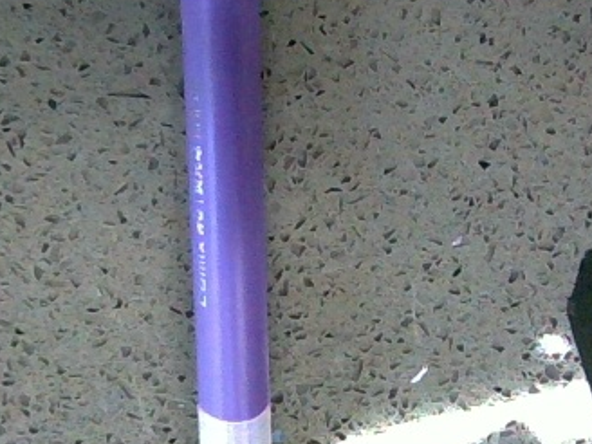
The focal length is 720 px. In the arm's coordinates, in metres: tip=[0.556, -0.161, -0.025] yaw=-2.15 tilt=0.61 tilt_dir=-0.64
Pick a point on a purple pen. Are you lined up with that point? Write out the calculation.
Purple pen: at (228, 208)
Where the gripper would land if lowered vertically: (240, 250)
Error right in the image ≈ -0.002 m
Error up in the image ≈ 0.009 m
Image right, in the arm's axes = (cos(yaw), sin(yaw)) = (cos(-2.15), sin(-2.15)) = (-0.547, -0.837)
Image up, in the arm's axes = (-sin(yaw), cos(yaw)) = (0.837, -0.547)
Move = error right · image right + error up · image up = -0.002 · (-0.547, -0.837) + 0.009 · (0.837, -0.547) = (0.009, -0.003) m
New position = tip + move = (0.556, -0.161) + (0.009, -0.003) = (0.565, -0.164) m
Distance to move = √(0.009² + (-0.003)²) = 0.009 m
Lined up (within 0.02 m)? 0.009 < 0.02, so yes
